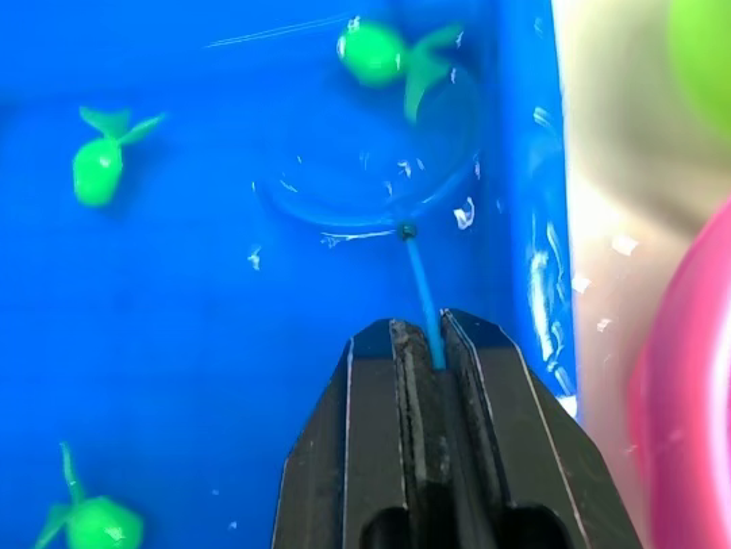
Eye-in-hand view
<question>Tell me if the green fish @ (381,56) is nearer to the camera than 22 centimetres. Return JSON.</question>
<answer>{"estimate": true}</answer>
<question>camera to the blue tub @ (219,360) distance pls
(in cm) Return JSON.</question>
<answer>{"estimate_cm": 17.3}</answer>
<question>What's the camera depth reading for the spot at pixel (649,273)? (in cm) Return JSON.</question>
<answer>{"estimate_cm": 16.0}</answer>
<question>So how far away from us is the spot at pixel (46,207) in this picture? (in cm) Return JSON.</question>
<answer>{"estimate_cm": 20.3}</answer>
